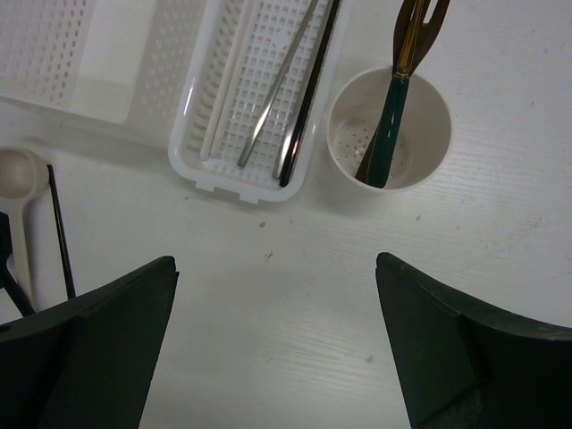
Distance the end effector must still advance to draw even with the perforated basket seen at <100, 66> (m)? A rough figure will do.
0.22 m.
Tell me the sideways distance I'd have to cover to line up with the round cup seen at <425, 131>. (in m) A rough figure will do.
Maybe 0.10 m to the right.
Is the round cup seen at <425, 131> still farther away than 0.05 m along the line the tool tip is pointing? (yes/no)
yes
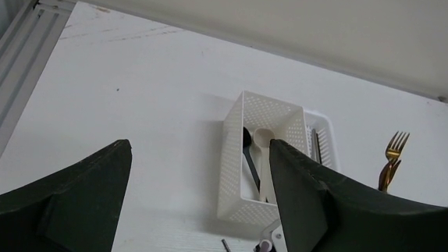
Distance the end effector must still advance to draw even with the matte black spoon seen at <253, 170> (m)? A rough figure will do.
0.18 m.
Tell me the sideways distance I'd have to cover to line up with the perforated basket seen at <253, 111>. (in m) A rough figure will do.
Maybe 0.09 m to the right.
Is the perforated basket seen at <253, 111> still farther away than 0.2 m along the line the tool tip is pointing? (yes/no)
yes
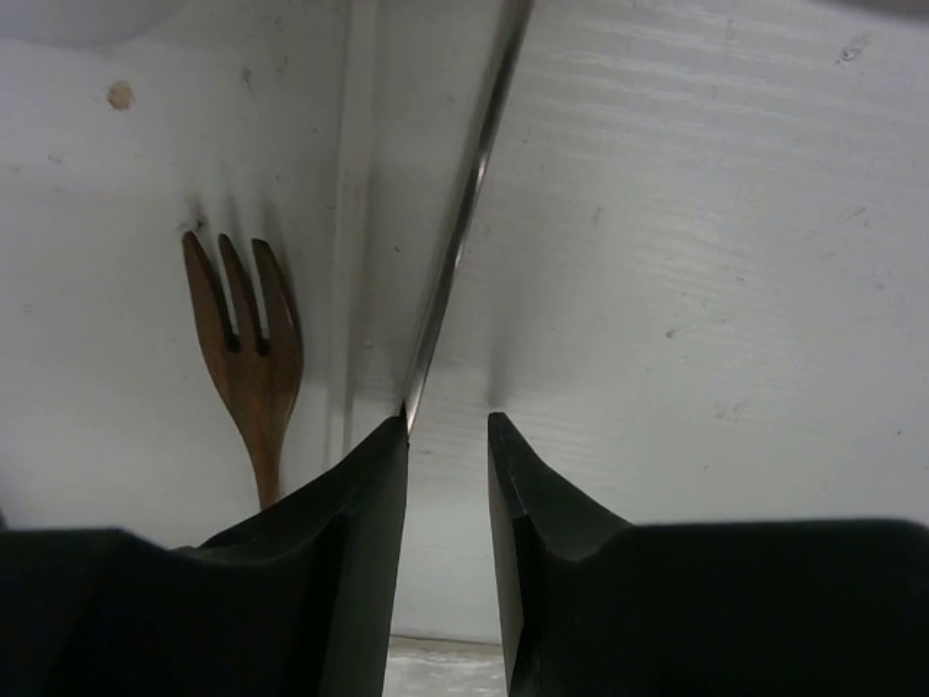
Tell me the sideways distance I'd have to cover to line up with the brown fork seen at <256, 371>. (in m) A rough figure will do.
Maybe 0.05 m to the left.
